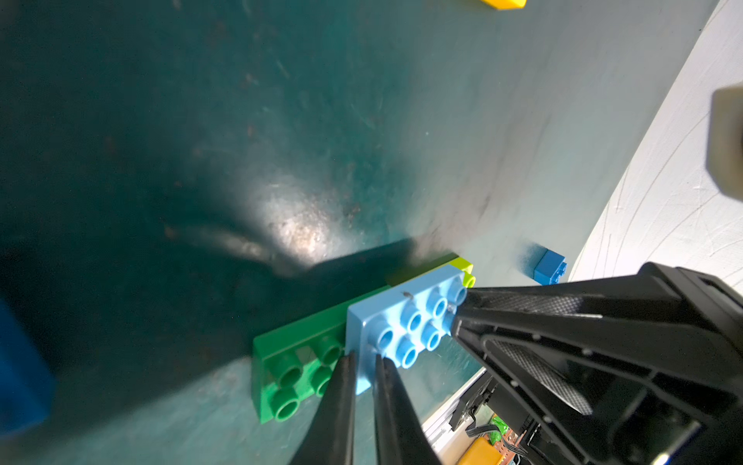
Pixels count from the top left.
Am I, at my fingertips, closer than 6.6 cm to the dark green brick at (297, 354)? yes
